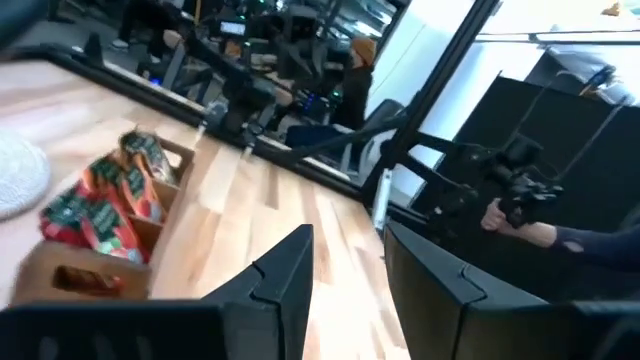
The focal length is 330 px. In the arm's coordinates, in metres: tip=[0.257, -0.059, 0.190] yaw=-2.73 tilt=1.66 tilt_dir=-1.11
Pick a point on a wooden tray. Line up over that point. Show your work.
Wooden tray: at (65, 273)
Spot straight below the gripper: below the image
Offset right in the image ≈ -0.127 m
Offset up in the image ≈ 0.092 m
Image right, in the arm's axes = (cos(yaw), sin(yaw)) = (cos(-2.73), sin(-2.73)) = (-0.916, -0.400)
Image up, in the arm's axes = (-sin(yaw), cos(yaw)) = (0.400, -0.916)
Move = offset right × image right + offset up × image up = -0.127 × (-0.916, -0.400) + 0.092 × (0.400, -0.916) = (0.153, -0.033) m
Goal = tip + move = (0.257, -0.059) + (0.153, -0.033) = (0.410, -0.092) m
Distance to move = √(0.153² + (-0.033)²) = 0.157 m
Already lined up (within 0.02 m)? 0.157 ≥ 0.02, so no
